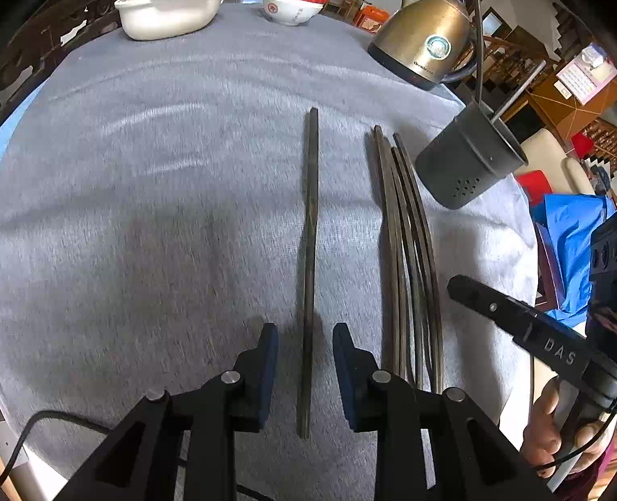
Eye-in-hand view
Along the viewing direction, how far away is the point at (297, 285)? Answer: 5.6 inches
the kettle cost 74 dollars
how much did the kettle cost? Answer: 74 dollars
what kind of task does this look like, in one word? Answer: sorting
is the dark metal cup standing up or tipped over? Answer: it's standing upright.
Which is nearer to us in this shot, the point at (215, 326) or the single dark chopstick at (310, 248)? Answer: the point at (215, 326)
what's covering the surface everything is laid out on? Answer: it's covered with a plain grey cloth.
